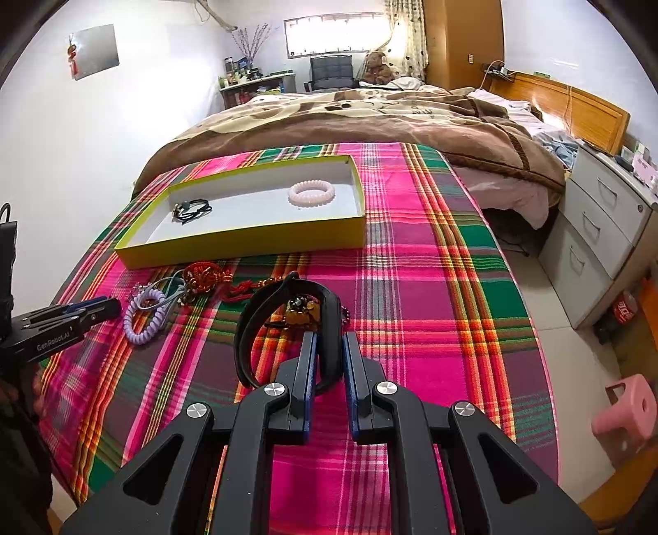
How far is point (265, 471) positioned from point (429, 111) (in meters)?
1.248

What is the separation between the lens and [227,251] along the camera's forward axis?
8.61 inches

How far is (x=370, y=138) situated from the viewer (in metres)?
0.679

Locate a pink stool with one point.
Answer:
(625,411)

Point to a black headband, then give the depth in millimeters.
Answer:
(260, 319), 135 millimeters

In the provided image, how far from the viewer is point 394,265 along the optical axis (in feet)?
0.663

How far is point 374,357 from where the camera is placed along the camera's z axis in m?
0.151

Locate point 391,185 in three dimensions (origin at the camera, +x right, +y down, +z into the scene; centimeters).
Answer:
(8.2, -11.4, 29.7)

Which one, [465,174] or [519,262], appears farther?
[519,262]

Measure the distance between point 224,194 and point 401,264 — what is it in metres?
0.262

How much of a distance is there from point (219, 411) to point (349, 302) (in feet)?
0.413

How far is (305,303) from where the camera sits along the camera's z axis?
0.520 feet

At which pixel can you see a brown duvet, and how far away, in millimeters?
(370,115), 826 millimeters

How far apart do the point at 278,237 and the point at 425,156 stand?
0.305 meters

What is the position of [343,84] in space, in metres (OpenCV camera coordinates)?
(0.167, -1.953, 2.044)

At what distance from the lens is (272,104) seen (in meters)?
1.146

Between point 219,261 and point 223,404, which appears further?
point 219,261

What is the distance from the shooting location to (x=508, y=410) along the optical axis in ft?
0.355

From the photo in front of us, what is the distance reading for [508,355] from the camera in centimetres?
13.4

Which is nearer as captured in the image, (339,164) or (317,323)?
(317,323)
